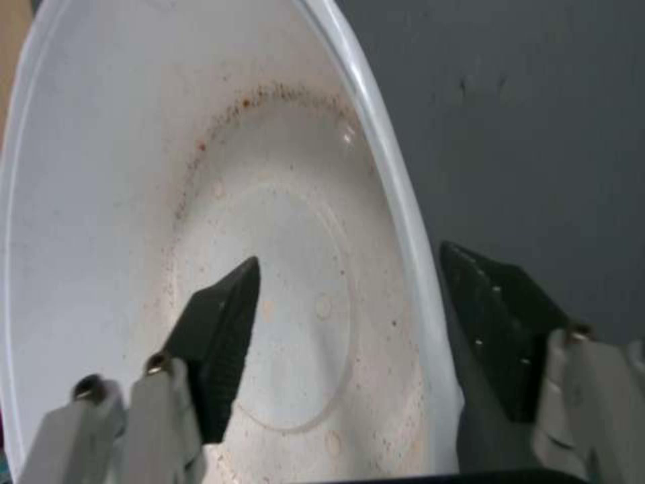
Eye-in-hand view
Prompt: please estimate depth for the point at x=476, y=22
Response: About 149 millimeters

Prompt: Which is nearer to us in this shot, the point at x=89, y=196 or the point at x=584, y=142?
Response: The point at x=584, y=142

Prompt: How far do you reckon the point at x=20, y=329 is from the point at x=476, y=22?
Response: About 258 millimeters

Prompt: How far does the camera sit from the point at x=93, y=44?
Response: About 164 millimeters

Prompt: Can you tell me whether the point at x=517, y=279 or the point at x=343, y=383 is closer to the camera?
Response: The point at x=517, y=279

